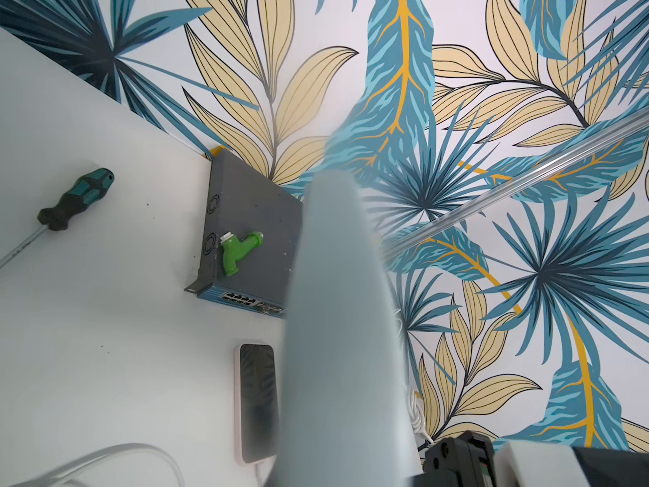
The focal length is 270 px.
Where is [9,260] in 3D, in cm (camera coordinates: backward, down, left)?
(-26.9, 1.6, 31.0)

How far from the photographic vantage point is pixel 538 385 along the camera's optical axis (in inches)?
26.02

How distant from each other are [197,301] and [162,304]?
1.99 inches

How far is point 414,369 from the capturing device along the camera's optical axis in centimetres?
85.8

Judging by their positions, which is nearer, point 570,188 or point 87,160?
point 87,160

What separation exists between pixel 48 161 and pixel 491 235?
996 mm

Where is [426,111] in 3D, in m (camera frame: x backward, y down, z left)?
(-0.599, -0.273, -0.225)

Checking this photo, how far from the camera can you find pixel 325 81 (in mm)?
506

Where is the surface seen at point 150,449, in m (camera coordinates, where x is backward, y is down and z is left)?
(-0.296, 0.209, 0.188)

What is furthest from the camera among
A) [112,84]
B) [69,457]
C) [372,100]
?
[372,100]

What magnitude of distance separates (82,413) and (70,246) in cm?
17.0

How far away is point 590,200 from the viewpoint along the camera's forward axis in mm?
713

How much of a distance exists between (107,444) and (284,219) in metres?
0.437

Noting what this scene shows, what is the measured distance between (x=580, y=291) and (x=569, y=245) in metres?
0.116

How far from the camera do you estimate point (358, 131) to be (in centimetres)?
60.7

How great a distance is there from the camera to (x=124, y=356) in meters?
0.313

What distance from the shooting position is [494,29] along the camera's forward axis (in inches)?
19.20

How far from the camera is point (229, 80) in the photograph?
47.2 centimetres

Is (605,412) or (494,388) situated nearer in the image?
(605,412)

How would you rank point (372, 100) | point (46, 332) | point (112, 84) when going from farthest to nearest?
point (372, 100) → point (112, 84) → point (46, 332)

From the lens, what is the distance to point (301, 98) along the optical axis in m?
0.522

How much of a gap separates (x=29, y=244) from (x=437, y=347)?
2.977 feet

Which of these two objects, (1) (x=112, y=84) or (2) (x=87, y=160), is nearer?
(2) (x=87, y=160)
